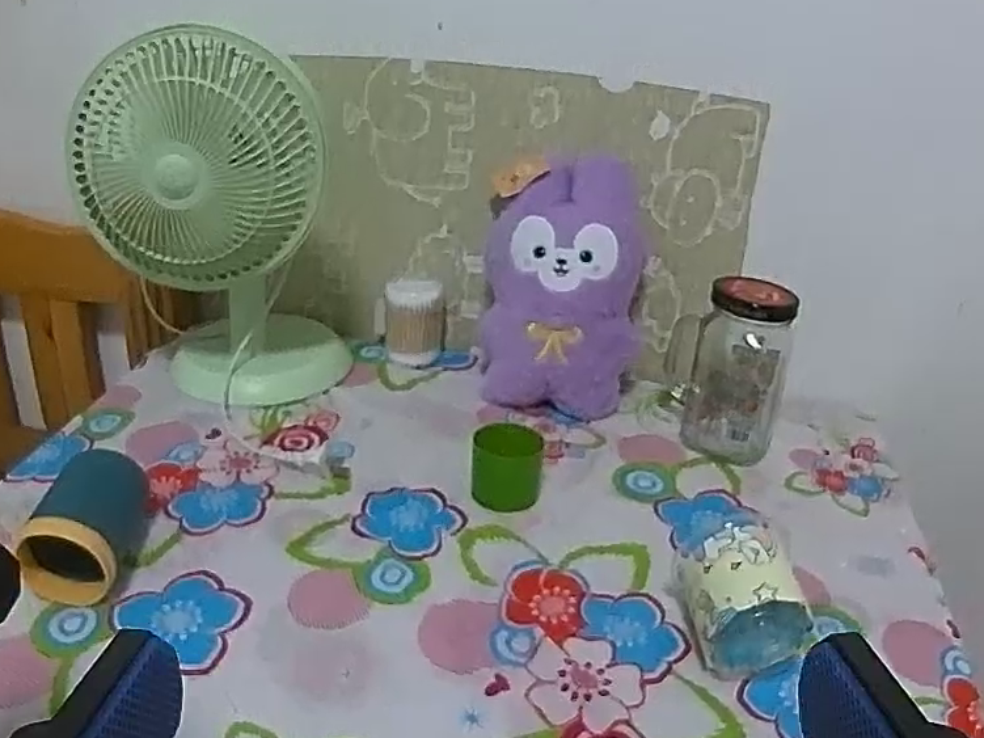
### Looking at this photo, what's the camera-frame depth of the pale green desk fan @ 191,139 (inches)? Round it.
21 inches

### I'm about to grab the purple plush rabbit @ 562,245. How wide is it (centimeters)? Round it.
13 centimeters

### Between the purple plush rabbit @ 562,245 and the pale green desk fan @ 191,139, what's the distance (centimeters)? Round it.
32 centimeters

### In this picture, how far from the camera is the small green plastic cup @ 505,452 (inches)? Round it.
24 inches

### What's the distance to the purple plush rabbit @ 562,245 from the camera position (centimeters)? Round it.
68 centimeters

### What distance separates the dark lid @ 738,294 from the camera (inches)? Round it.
24 inches

